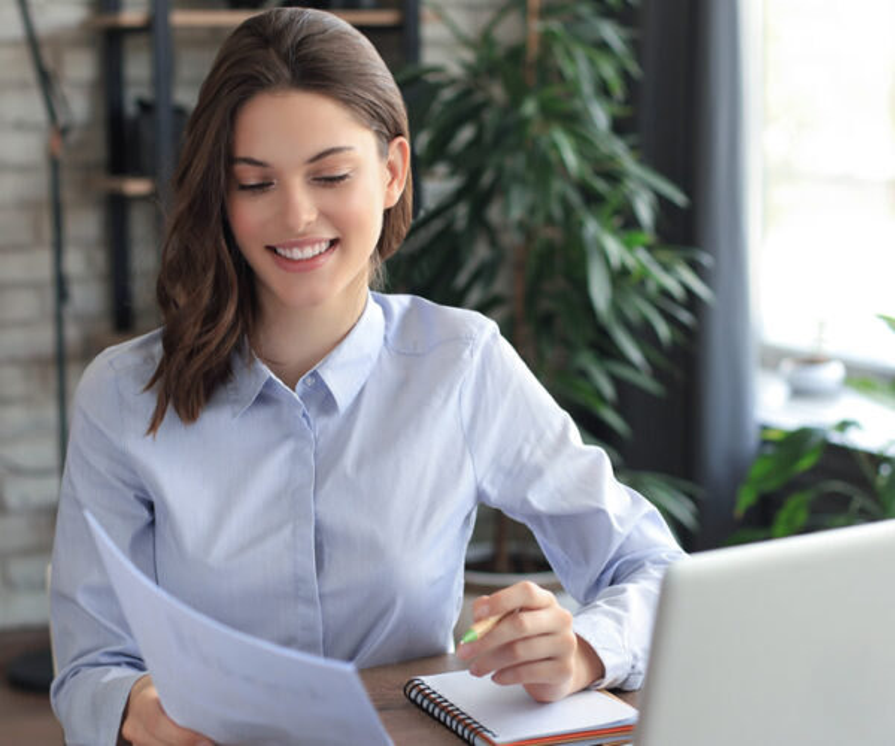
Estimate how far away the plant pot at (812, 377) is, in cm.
298.5
